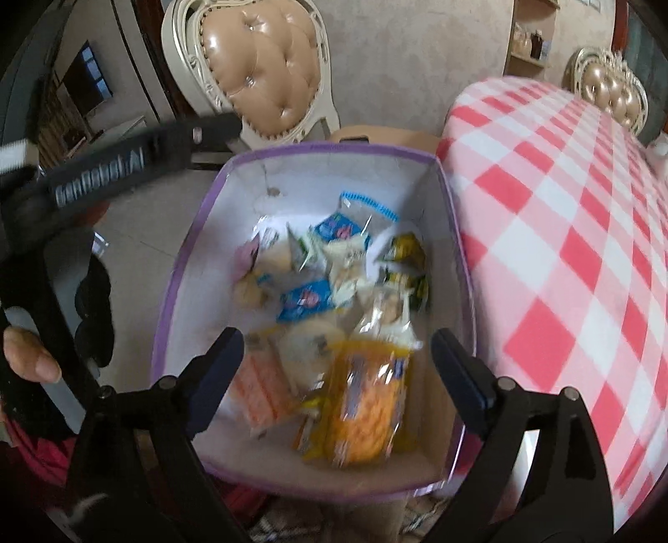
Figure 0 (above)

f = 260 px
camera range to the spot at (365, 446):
0.153 m
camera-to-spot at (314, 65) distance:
0.516 m
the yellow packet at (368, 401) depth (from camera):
0.160 m
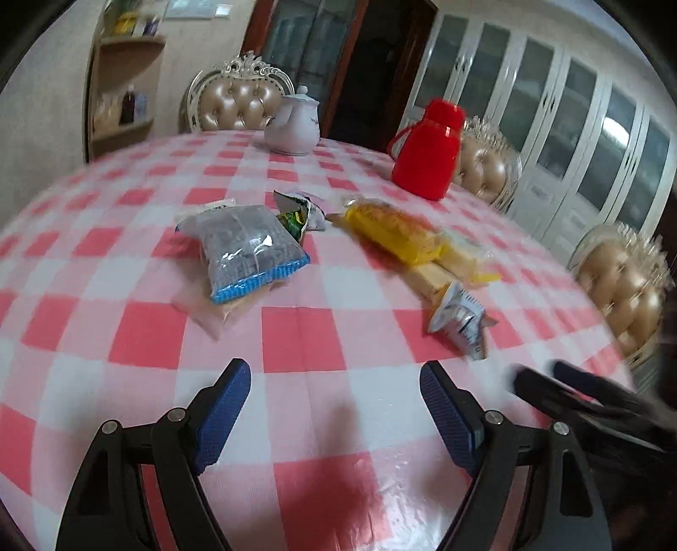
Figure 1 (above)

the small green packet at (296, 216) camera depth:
0.223 m
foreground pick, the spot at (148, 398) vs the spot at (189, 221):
the spot at (148, 398)
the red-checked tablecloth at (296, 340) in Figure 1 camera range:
0.169 m
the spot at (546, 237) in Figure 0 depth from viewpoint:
0.167 m
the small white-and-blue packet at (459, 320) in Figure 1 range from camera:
0.186 m
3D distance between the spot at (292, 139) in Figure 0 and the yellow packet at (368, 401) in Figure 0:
0.610 m
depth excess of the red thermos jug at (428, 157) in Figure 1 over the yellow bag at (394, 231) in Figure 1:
0.195 m
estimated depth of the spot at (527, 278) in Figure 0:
0.152 m
